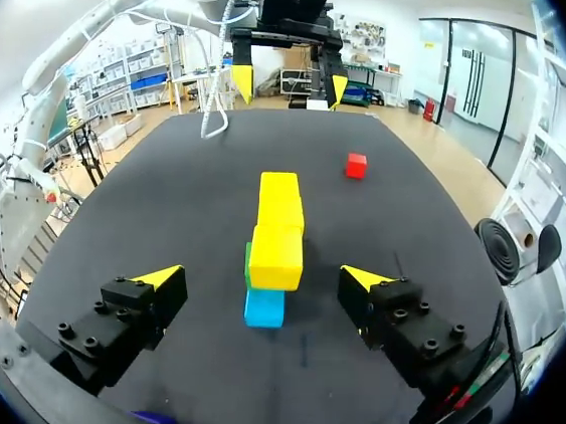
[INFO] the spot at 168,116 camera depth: 116.1in
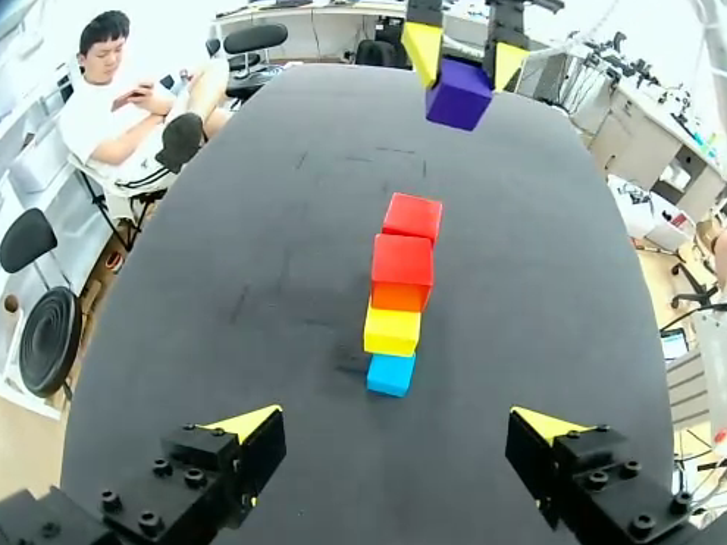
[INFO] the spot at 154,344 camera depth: 9.8in
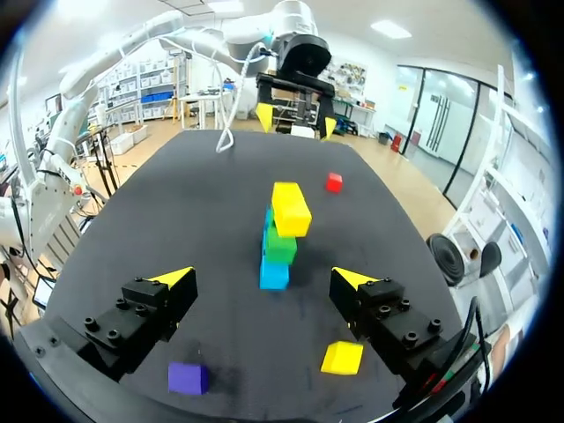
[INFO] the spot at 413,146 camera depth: 128.6in
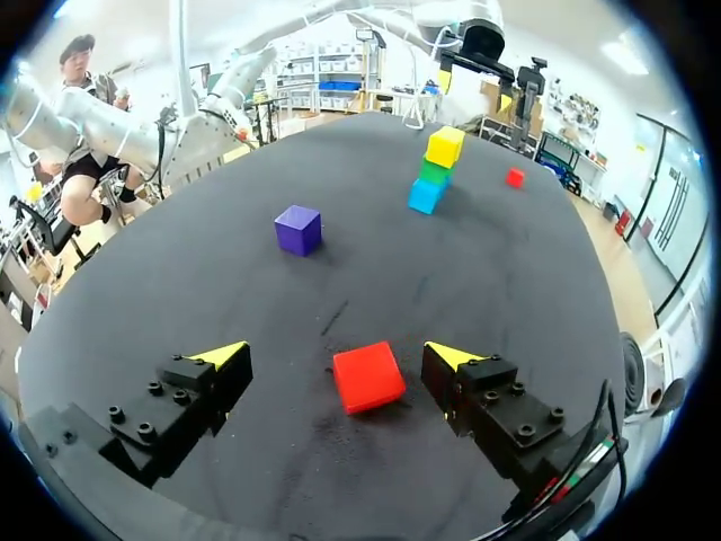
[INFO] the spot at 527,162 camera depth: 19.7in
